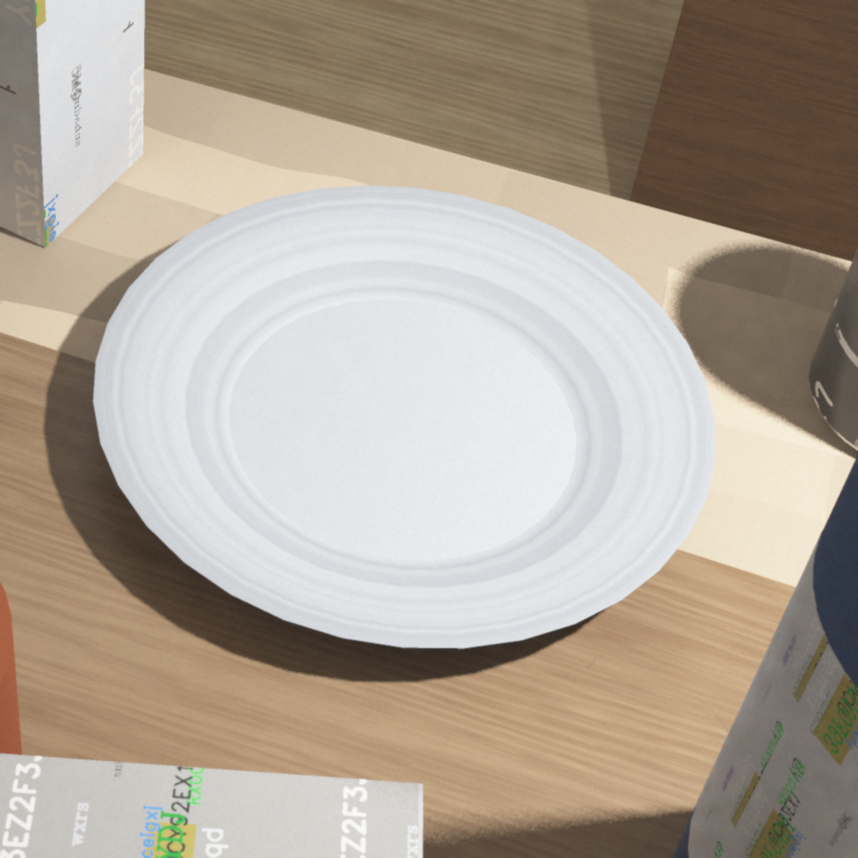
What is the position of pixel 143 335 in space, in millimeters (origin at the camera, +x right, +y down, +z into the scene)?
(-96, -32, 602)

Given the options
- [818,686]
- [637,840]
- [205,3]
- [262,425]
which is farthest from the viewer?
[205,3]

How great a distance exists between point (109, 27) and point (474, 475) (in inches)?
7.92

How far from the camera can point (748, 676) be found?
56.0cm

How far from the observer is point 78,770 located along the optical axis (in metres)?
0.296

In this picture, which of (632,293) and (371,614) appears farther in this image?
(632,293)

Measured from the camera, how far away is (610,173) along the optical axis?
1.979 m

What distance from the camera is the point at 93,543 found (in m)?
0.562

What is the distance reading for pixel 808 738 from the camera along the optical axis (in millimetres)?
391

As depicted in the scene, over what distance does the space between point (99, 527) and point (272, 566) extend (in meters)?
0.060

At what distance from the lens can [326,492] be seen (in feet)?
1.912

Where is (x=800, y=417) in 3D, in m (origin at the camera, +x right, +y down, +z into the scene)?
(0.132, -0.004, 0.641)

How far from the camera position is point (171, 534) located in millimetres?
544

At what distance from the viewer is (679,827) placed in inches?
20.51

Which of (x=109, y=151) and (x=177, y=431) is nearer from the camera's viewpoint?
(x=177, y=431)

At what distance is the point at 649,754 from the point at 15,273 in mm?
282

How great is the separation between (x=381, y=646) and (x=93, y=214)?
21.5 centimetres

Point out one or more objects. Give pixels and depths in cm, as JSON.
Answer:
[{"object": "plate", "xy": [404, 416], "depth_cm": 61.0}]
